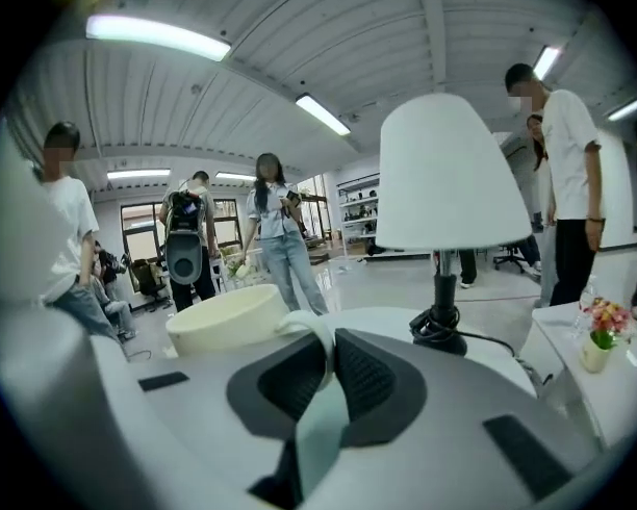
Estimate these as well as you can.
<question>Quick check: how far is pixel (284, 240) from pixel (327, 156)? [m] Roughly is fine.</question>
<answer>approx. 3.49 m</answer>
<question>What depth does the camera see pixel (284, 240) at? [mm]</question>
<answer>approx. 1253 mm</answer>
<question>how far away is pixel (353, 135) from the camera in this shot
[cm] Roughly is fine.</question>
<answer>approx. 284 cm</answer>
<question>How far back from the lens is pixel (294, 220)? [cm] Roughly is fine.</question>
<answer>approx. 129 cm</answer>
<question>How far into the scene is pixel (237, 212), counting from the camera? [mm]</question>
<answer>approx. 4608 mm</answer>
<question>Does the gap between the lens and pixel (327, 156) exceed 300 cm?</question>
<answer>yes</answer>
